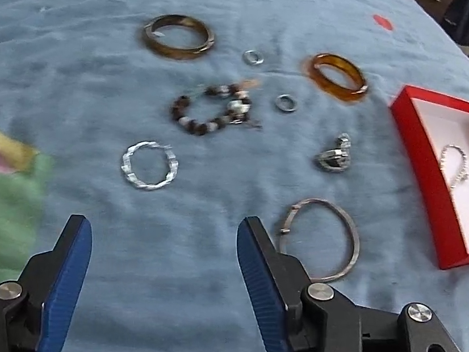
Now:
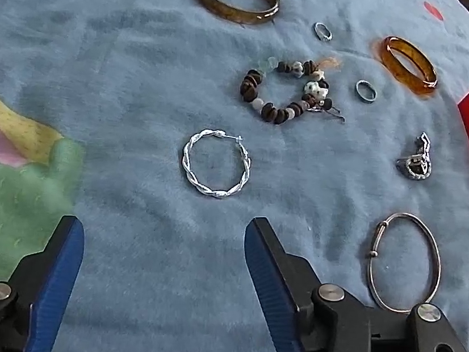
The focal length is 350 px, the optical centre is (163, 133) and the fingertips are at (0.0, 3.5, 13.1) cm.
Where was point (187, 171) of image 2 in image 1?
[126, 171]
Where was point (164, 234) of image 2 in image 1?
[108, 214]
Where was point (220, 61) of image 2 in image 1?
[157, 91]
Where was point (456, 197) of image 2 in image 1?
[376, 184]
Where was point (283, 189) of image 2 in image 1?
[201, 183]
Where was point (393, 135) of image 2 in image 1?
[311, 136]
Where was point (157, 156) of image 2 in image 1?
[104, 162]
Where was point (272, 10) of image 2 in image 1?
[206, 45]
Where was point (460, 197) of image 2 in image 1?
[381, 184]
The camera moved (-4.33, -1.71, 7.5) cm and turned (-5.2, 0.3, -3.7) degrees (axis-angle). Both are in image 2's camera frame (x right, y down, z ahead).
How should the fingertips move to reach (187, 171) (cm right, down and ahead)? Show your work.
Same point in image 1: (126, 171)
Lens distortion: small
With the camera's turn undone = (126, 171) rotated by (5.2, -0.3, 3.7) degrees = (123, 137)
Disparity in x = 123 - 187 = -64 px
Pixels from centre = 123 - 163 = -40 px
Depth = (focal length * move right - pixels from centre * move ahead) / disparity = (350 * (-4.33) - (-40) * 7.5) / (-64) = (-1515.5 - (-300)) / (-64) = -1215.5 / (-64) = 19.0 cm
Right of the camera = (x - centre x) * depth / focal length = (187 - 163) * 19.0 / 350 = 1.3 cm
Down from the camera = (y - centre y) * depth / focal length = (171 - 133) * 19.0 / 350 = 2.1 cm
Offset = (right, down, depth) - fingertips = (1.3, 2.1, 19.0) - (0.0, 3.5, 13.1) = (1.3, -1.4, 5.9) cm
Would the fingertips close on that exact spot? no
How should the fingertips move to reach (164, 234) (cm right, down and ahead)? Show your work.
Same point in image 1: (108, 214)
Lens distortion: small
With the camera's turn undone = (108, 214) rotated by (5.2, -0.3, 3.7) degrees = (103, 178)
Disparity in x = 103 - 164 = -61 px
Pixels from centre = 103 - 163 = -60 px
Depth = (focal length * move right - pixels from centre * move ahead) / disparity = (350 * (-4.33) - (-60) * 7.5) / (-61) = (-1515.5 - (-450)) / (-61) = -1065.5 / (-61) = 17.5 cm
Right of the camera ~ 0.1 cm
Down from the camera ~ 5.2 cm
Offset = (right, down, depth) - fingertips = (0.1, 5.2, 17.5) - (0.0, 3.5, 13.1) = (0.1, 1.7, 4.4) cm
Would the fingertips close on that exact spot? no
